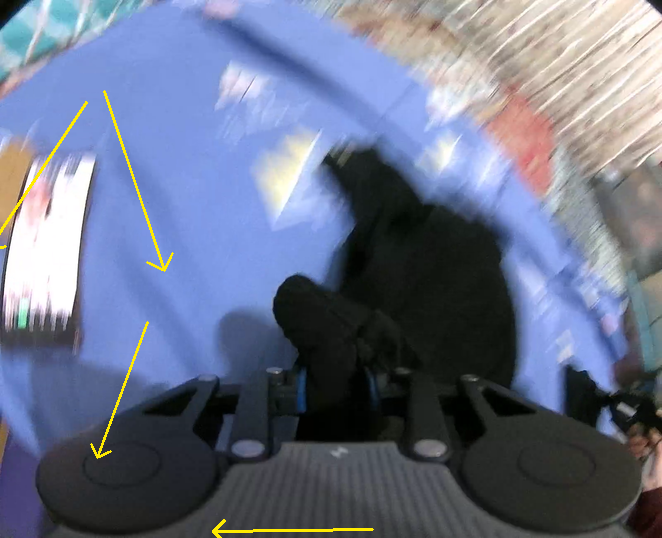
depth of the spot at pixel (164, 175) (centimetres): 21.9
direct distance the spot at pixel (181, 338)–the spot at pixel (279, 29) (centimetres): 49.4
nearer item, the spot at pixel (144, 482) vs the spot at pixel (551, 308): spot at pixel (144, 482)
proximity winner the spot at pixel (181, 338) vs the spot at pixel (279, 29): spot at pixel (181, 338)
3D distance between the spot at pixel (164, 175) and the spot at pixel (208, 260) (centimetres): 9.0
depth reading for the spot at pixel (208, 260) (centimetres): 21.6
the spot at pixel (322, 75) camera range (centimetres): 40.0
